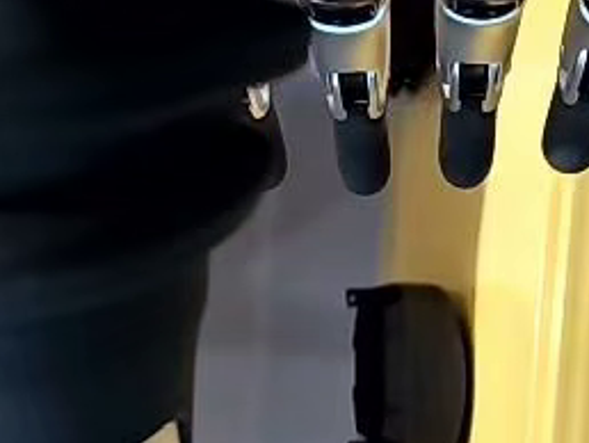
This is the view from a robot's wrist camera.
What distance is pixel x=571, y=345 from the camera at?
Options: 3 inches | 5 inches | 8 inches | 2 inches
8 inches
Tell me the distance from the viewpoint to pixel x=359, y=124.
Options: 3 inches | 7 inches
7 inches
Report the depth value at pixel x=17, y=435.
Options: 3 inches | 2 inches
3 inches
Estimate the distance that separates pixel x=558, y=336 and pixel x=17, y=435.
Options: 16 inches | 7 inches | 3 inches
7 inches
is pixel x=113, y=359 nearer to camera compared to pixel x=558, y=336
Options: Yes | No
Yes
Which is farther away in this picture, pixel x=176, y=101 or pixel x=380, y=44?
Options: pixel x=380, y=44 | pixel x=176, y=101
pixel x=380, y=44
